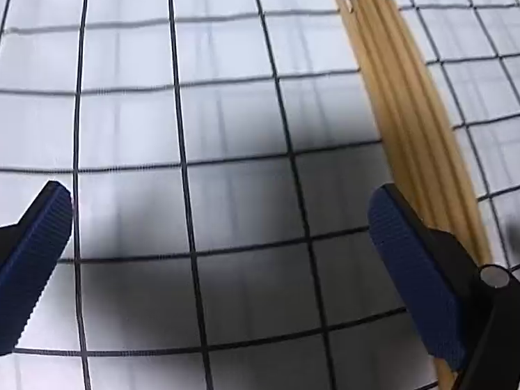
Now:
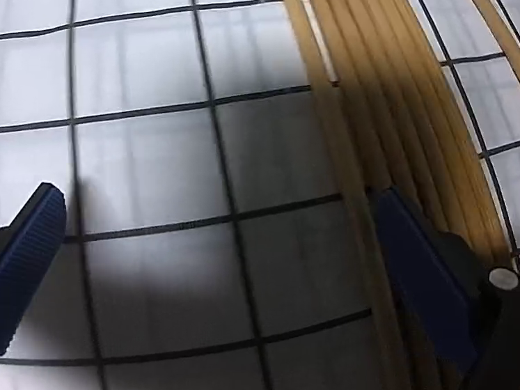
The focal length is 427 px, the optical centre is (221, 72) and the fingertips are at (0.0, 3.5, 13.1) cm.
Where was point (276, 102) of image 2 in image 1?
[339, 154]
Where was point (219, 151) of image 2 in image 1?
[297, 190]
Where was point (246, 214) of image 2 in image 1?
[316, 237]
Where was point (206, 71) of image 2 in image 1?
[286, 129]
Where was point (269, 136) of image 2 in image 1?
[334, 179]
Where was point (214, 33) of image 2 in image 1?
[291, 99]
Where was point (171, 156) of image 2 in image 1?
[261, 193]
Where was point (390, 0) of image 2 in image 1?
[419, 73]
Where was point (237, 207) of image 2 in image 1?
[310, 232]
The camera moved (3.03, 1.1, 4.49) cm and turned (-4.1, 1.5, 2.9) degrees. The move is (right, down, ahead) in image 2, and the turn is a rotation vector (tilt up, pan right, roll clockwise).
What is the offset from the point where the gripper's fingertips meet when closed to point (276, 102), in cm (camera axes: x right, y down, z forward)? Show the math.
In image 1: (339, 154)
Lens distortion: too large to triangulate
Depth ~ 14.2 cm
Right of the camera = (x - centre x) * depth / focal length = (276 - 221) * 14.2 / 427 = 1.8 cm
Down from the camera = (y - centre y) * depth / focal length = (102 - 72) * 14.2 / 427 = 1.0 cm
Offset = (right, down, depth) - fingertips = (1.8, 1.0, 14.2) - (0.0, 3.5, 13.1) = (1.8, -2.5, 1.1) cm
Would the fingertips close on that exact spot? no
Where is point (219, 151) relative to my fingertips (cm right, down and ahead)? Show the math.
In image 1: (297, 190)
Lens distortion: small
Corrected for the turn = (297, 190) rotated by (4.1, -1.5, -2.9) degrees = (289, 154)
Disparity in x = 289 - 219 = 70 px
Pixels from centre = 289 - 221 = 68 px
Depth = (focal length * move right - pixels from centre * move ahead) / disparity = (427 * 3.03 - 68 * 4.49) / 70 = (1293.81 - 305.32) / 70 = 988.49 / 70 = 14.1 cm
Right of the camera = (x - centre x) * depth / focal length = (219 - 221) * 14.1 / 427 = -0.1 cm
Down from the camera = (y - centre y) * depth / focal length = (151 - 72) * 14.1 / 427 = 2.6 cm
Offset = (right, down, depth) - fingertips = (-0.1, 2.6, 14.1) - (0.0, 3.5, 13.1) = (-0.1, -0.9, 1.0) cm
Would the fingertips close on that exact spot? maybe
